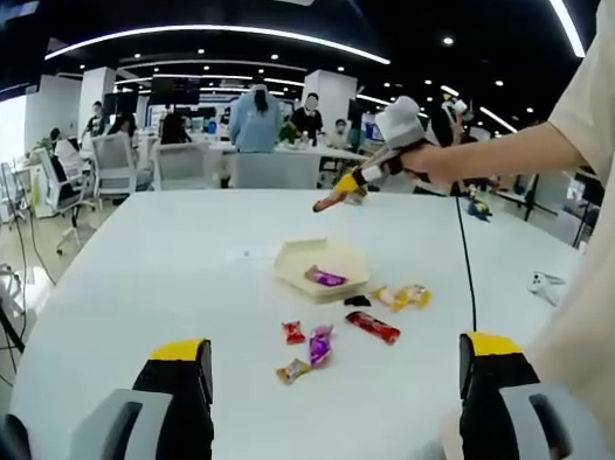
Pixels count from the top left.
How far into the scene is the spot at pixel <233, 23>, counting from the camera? Close to 2.732 m.
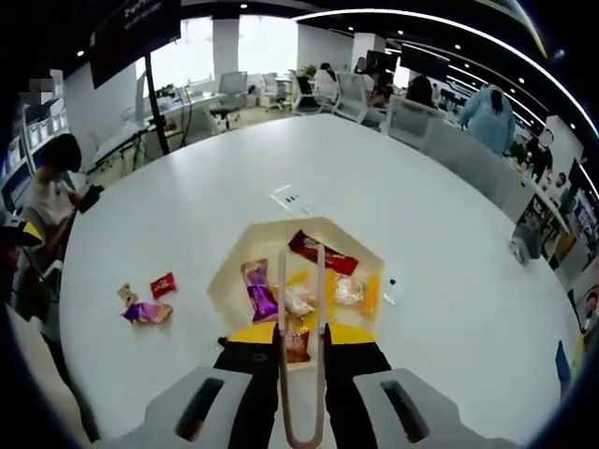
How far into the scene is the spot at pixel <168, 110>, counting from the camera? Close to 1.331 m.
